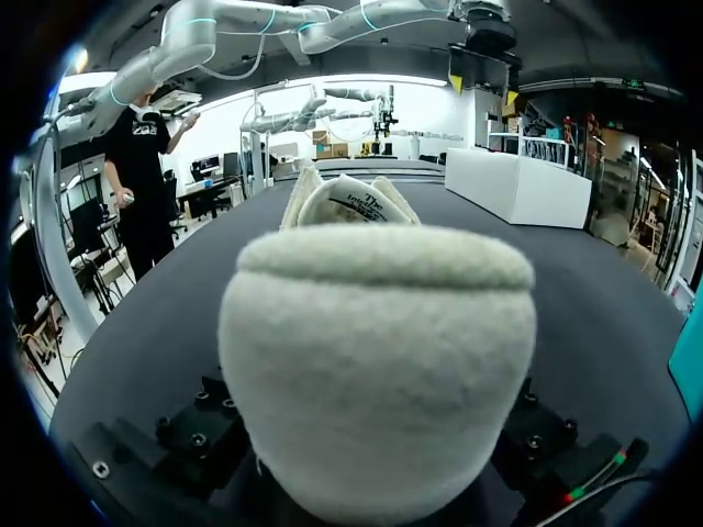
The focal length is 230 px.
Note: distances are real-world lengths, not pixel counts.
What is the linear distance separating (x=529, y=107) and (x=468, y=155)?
3564 mm

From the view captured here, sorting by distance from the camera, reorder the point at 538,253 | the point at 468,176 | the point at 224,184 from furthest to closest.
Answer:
the point at 224,184
the point at 468,176
the point at 538,253

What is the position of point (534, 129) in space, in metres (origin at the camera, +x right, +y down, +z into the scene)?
(2.615, -2.220, 2.393)

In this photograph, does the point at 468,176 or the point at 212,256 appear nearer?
the point at 212,256

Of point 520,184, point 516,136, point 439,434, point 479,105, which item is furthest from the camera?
point 479,105

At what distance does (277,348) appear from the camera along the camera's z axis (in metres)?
0.041

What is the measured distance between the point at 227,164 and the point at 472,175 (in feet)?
6.794

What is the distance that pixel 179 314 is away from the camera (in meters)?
0.180

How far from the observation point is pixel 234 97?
10.408 feet

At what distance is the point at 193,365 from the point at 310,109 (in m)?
1.573

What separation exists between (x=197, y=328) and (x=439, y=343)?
216 millimetres

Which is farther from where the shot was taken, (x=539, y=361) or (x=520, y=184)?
(x=520, y=184)

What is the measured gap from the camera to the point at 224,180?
168.3 cm

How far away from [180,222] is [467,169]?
4918 millimetres

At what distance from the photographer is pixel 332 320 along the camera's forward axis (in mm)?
41

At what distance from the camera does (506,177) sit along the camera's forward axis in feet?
1.266

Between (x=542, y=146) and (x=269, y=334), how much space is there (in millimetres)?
3998

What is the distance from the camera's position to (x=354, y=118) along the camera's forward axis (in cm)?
204.7

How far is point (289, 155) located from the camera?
12.342 ft

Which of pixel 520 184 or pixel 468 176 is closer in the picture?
pixel 520 184

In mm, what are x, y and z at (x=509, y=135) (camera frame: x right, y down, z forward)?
(2661, -2539, 3195)

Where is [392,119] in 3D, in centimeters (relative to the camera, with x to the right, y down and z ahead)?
(17.8, -108.4, 139.3)

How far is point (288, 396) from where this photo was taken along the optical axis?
41 millimetres
